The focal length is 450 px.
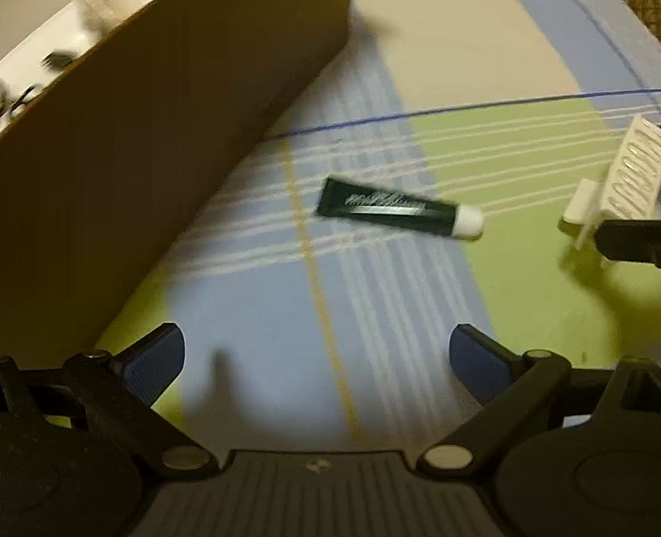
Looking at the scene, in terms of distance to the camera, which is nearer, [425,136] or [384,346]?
[384,346]

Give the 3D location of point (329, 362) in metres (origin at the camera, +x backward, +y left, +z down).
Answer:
(-0.193, 0.000, 0.041)

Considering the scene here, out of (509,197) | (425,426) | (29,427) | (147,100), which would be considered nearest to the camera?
(29,427)

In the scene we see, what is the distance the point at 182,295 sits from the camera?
20.0 cm

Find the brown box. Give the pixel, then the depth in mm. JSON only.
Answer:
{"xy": [145, 138], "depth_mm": 149}

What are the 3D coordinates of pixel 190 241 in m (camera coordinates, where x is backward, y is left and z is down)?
(-0.211, 0.068, -0.012)

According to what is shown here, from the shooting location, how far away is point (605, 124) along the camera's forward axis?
25.8 centimetres

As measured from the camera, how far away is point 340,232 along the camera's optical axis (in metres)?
0.218

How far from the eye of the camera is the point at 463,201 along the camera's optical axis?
0.749 ft

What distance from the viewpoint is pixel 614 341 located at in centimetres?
20.0

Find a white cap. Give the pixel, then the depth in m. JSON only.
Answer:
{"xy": [467, 222], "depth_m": 0.210}

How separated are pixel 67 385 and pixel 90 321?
0.106m

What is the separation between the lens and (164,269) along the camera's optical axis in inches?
8.06

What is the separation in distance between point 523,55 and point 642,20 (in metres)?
0.691

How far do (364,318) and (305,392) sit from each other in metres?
0.042

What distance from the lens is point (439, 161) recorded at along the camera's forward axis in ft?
0.779

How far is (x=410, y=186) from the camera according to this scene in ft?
0.755

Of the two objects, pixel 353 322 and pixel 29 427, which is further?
pixel 353 322

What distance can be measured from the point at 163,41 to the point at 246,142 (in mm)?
97
